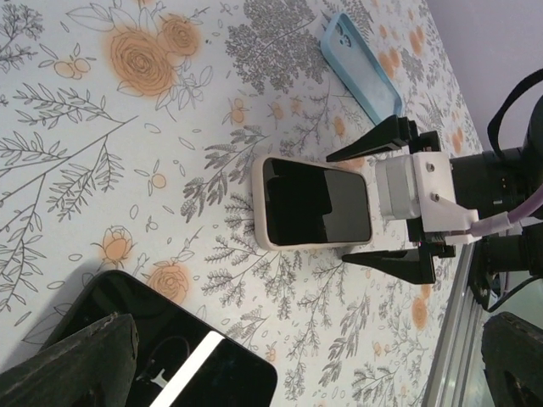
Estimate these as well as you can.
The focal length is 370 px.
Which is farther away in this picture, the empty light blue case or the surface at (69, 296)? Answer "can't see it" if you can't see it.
the empty light blue case

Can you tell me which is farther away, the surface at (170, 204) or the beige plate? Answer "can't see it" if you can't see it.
can't see it

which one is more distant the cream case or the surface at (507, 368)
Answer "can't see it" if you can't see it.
the cream case

